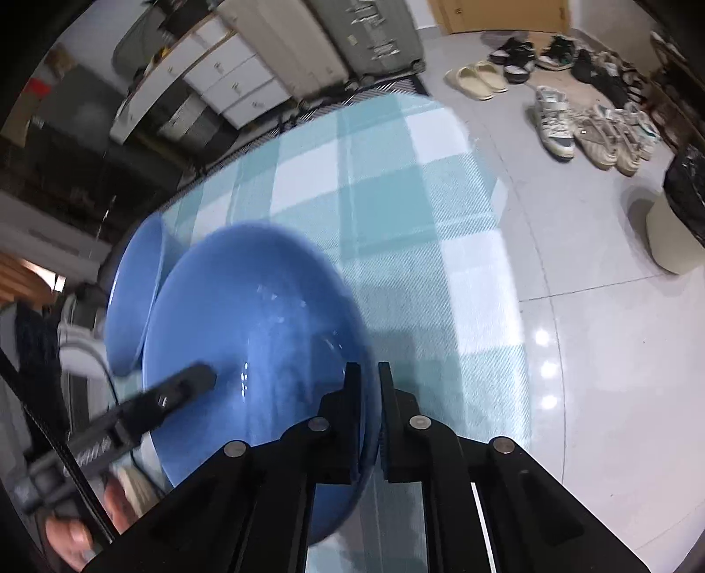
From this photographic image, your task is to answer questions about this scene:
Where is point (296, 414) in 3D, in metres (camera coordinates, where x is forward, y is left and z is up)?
(0.163, 0.044, -0.071)

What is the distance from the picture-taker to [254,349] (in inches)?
6.94

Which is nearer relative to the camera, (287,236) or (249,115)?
(287,236)

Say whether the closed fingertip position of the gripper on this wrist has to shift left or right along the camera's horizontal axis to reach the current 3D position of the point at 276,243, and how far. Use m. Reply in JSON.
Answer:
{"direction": "left", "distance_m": 0.046}

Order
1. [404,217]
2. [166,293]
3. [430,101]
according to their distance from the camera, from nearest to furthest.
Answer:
1. [166,293]
2. [404,217]
3. [430,101]

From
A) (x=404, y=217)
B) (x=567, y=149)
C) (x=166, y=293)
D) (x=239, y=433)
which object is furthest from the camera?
(x=567, y=149)

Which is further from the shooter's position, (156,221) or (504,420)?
(156,221)

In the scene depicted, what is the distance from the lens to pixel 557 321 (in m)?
0.50

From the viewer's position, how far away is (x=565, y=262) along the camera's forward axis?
51.6 cm

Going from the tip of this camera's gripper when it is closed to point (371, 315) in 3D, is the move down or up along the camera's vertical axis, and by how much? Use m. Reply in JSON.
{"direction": "up", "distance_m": 0.030}

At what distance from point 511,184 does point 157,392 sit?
2.661 feet

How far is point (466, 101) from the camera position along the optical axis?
0.73 meters

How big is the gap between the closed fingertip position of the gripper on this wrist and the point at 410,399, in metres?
0.04

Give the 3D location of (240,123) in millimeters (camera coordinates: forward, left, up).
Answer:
(1064, 648, 948)

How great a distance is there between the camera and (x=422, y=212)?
0.640ft

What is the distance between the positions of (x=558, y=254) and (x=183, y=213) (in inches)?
30.83

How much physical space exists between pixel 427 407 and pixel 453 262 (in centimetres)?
9.8

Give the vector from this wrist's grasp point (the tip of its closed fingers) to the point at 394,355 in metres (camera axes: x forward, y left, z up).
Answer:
(0.048, -0.018, 0.003)

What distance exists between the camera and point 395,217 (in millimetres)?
202

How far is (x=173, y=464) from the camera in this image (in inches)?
4.76

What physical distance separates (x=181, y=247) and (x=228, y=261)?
0.10m

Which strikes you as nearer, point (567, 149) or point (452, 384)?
point (452, 384)

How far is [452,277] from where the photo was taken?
17.5 cm

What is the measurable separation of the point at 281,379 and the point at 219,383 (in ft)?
0.17

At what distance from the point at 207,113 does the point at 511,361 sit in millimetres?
1669

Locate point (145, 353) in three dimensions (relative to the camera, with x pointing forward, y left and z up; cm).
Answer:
(13.8, 15.0, -3.3)

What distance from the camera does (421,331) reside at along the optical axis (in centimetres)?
17.4
